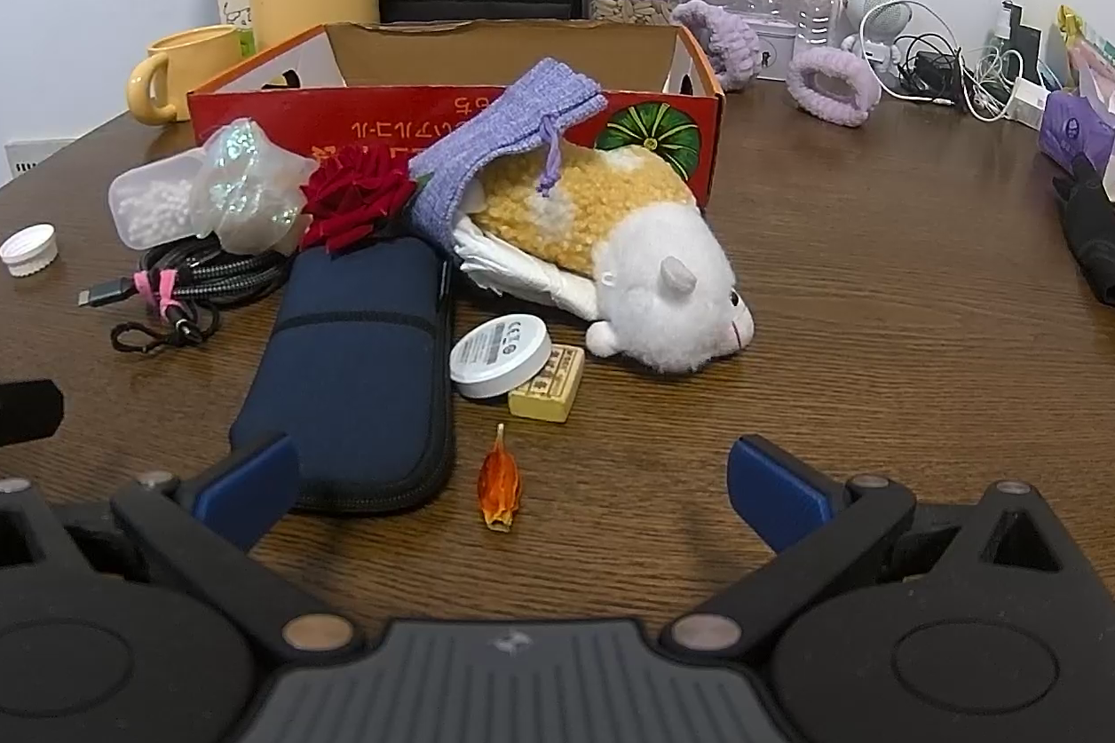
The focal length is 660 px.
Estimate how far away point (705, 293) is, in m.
0.232
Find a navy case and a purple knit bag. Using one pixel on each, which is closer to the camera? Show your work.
Navy case: at (359, 362), depth ≈ 22.0 cm
Purple knit bag: at (506, 136), depth ≈ 25.2 cm
Depths: 22.0 < 25.2
Closer: navy case
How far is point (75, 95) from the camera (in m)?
1.009
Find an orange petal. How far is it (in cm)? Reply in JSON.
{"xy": [499, 482], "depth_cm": 19.6}
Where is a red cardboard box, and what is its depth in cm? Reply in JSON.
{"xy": [355, 127], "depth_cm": 36.9}
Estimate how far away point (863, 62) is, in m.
0.506
